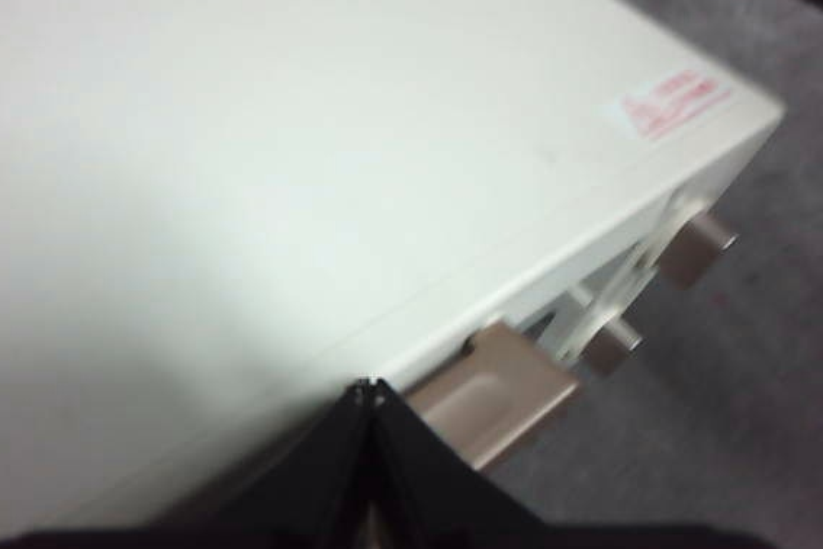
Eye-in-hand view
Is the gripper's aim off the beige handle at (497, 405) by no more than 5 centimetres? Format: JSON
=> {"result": true}
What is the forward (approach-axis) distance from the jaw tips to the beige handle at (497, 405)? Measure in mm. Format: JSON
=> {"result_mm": 33}
